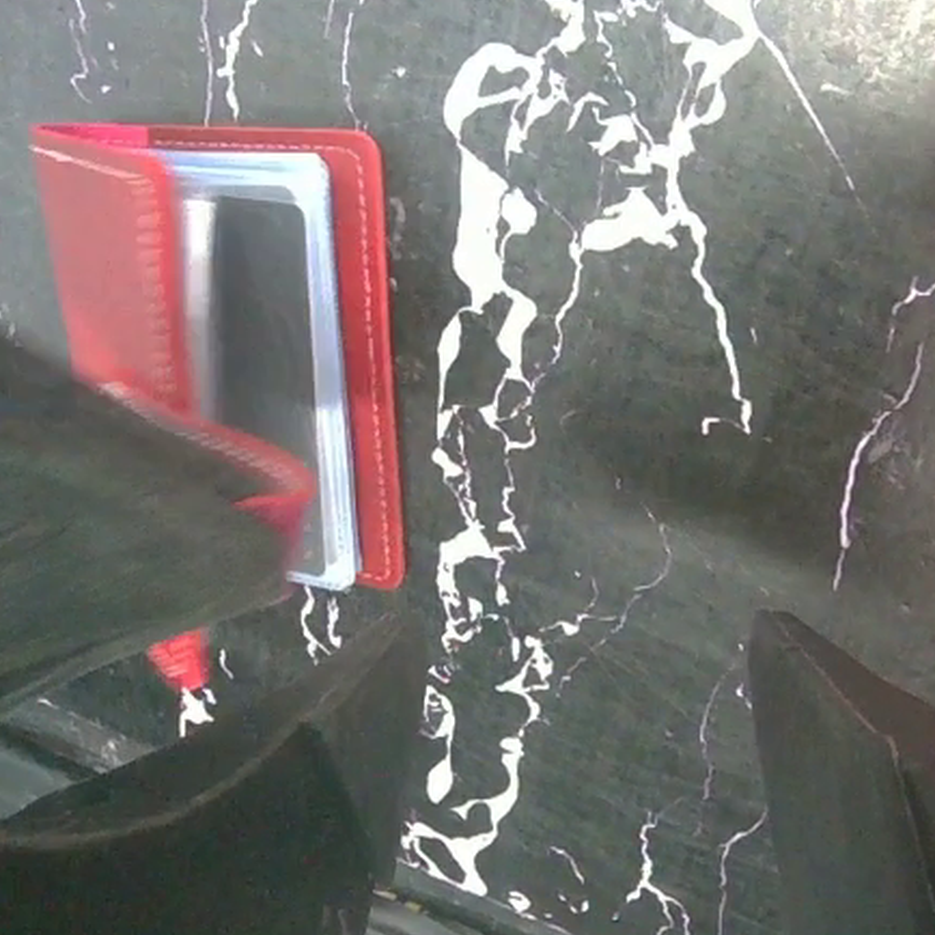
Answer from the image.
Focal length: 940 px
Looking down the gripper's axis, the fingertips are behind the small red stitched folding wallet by 92 millimeters.
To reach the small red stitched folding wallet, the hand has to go left.
